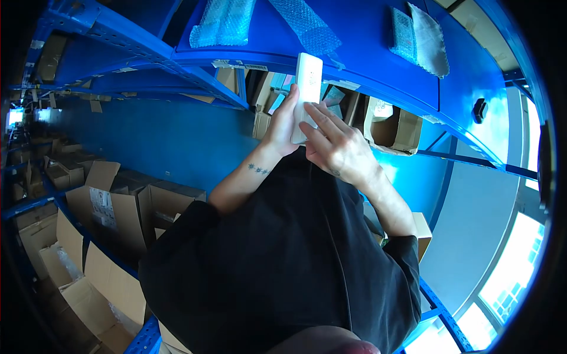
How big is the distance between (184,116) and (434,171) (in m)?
2.465

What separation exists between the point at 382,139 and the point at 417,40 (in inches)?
41.44

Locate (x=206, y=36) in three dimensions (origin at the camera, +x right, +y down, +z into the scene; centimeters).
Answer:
(-14.3, -27.2, 28.7)

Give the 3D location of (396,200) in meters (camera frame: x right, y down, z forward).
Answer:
(0.217, 0.060, 0.266)

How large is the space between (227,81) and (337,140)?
94.0 cm

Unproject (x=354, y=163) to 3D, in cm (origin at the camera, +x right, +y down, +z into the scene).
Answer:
(11.1, -0.5, 23.4)

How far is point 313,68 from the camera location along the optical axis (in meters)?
0.273

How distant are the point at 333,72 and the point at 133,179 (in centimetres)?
156.9

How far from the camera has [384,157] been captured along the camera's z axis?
1.330 metres

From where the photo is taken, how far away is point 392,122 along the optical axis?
110.0 centimetres

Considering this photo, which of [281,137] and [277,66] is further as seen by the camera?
[277,66]

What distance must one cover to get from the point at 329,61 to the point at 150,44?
1.245ft

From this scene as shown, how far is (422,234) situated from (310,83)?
1.060m

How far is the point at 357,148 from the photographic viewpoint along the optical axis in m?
0.230

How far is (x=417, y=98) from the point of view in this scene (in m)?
0.301

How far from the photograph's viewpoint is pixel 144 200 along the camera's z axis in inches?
49.15

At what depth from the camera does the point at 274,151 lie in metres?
0.299

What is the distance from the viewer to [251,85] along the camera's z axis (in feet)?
4.035

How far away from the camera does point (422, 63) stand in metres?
0.277
